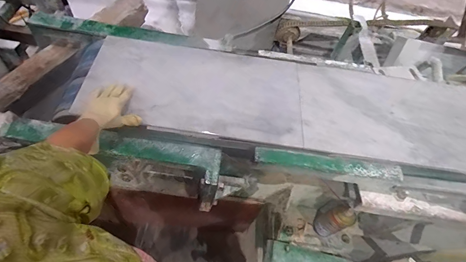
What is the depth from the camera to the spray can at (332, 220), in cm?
82.2
